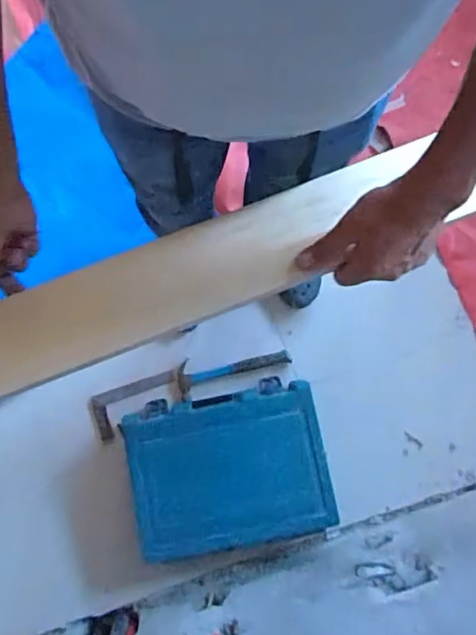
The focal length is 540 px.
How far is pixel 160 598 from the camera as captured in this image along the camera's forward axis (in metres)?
1.214

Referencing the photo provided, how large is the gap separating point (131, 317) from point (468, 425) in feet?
3.305

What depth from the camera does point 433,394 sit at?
1.314 metres

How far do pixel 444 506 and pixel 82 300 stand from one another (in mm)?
1009

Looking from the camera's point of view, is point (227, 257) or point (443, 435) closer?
point (227, 257)

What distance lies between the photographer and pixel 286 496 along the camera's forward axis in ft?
3.757

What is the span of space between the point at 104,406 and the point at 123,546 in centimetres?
31.6

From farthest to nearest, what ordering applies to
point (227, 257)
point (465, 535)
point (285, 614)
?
point (465, 535) > point (285, 614) > point (227, 257)

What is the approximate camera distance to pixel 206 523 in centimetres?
113.9

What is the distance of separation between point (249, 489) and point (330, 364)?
13.23 inches

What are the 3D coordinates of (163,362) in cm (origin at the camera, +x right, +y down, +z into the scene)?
(-18.4, 10.6, 132.3)

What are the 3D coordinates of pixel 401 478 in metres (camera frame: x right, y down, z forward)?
(0.358, 0.351, 1.290)

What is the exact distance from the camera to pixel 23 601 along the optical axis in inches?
48.24

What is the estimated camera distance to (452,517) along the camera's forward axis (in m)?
1.203

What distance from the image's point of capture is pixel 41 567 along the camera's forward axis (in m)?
1.250

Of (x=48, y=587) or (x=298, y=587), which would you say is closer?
(x=298, y=587)

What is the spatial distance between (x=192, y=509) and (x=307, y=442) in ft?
0.892

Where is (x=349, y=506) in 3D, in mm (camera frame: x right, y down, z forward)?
(235, 402, 1250)

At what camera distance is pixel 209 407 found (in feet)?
4.095

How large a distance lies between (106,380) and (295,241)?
0.872 meters

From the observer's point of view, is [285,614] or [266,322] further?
[266,322]

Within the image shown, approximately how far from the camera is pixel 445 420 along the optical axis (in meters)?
1.306

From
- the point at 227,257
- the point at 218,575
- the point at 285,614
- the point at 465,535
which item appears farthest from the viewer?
the point at 218,575
